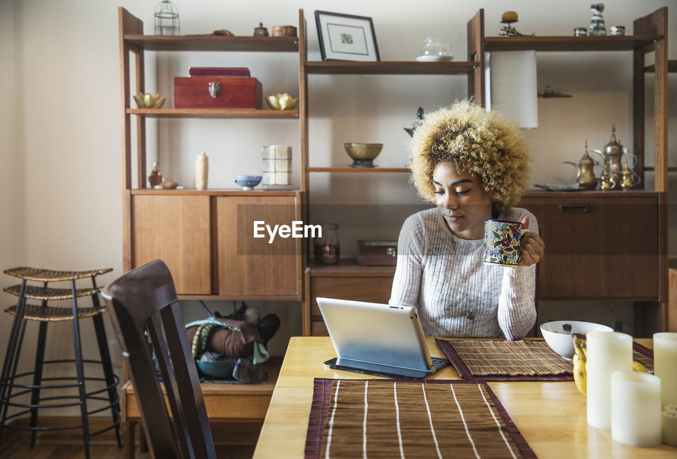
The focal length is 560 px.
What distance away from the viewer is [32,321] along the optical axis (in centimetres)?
289

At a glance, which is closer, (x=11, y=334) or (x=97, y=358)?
(x=11, y=334)

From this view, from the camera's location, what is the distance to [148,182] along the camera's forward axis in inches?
108

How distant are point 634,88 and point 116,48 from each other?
2633 mm

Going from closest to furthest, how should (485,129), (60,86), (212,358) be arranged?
(485,129), (212,358), (60,86)

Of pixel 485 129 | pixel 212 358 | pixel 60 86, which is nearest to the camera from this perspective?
pixel 485 129

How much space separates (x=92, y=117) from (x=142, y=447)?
1658mm

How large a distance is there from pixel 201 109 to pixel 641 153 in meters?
2.15

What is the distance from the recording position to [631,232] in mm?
2529

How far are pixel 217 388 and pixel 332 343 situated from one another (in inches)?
45.2

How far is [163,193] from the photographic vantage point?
2.52m

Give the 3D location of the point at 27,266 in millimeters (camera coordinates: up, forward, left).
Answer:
(-194, 2906, 1619)

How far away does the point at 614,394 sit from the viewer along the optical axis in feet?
3.01

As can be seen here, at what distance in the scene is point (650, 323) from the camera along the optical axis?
2.72 metres

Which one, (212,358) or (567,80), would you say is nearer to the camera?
(212,358)

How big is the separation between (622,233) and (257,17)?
204 cm

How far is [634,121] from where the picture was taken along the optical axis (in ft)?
9.23

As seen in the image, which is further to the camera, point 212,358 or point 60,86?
point 60,86

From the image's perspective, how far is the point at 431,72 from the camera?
8.96 ft

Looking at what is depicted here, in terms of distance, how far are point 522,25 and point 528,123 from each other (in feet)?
1.92

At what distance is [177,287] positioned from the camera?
2.55 meters

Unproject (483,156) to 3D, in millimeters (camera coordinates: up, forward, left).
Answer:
(236, 1812, -469)

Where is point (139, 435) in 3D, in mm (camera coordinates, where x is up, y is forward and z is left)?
(-1012, 2738, 973)
